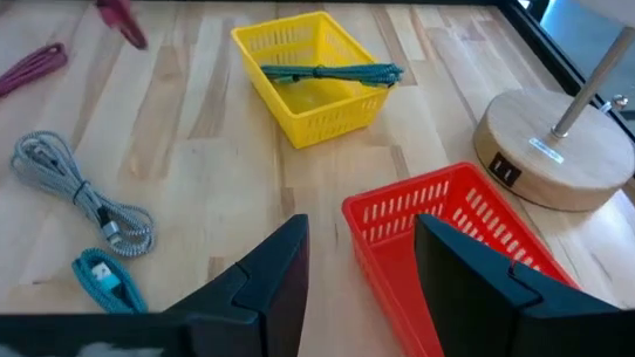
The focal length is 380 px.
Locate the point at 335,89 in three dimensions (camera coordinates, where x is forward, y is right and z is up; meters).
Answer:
(0.426, 0.021, 0.100)

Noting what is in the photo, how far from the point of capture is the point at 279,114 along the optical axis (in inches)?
14.21

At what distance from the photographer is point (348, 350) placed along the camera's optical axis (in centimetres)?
25.4

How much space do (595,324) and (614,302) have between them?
311mm

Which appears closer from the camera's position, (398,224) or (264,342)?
(264,342)

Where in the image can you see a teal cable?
[330,75]

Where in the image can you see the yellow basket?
(321, 98)

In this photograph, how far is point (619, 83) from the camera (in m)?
1.964

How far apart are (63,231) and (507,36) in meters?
0.571

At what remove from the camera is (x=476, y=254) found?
0.264 feet

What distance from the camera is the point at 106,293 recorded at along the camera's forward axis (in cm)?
25.8

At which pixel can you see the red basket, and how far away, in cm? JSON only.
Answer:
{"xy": [397, 268], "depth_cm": 28.9}

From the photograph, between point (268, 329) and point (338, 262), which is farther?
point (338, 262)

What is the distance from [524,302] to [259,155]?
317 mm

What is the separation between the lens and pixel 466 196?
11.51 inches

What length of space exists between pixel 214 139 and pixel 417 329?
0.810 ft

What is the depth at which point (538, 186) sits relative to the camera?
0.321m

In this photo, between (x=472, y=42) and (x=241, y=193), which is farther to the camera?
(x=472, y=42)

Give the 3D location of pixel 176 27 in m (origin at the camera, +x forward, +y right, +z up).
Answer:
(0.500, -0.184, 0.198)

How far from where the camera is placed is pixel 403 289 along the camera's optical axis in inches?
10.99
